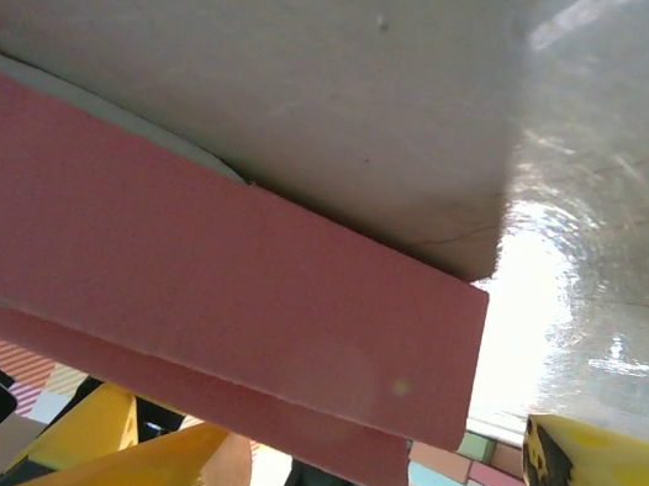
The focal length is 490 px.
The gripper is lined up with the box at <235, 294> once it moves 0.021 m to the left and 0.038 m up.
